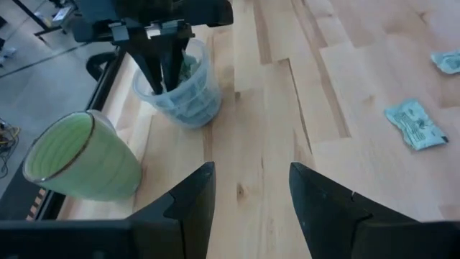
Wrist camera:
If you subtract the horizontal image position of the cup @ <82, 164> from that of the small pale green paper sachet @ <424, 136>, measured from the left edge, is the result positive?

yes

Which side of the small pale green paper sachet @ <424, 136> needs a block so the cup @ <82, 164> can't slide sideways into it, right or left, from the camera's view?

left

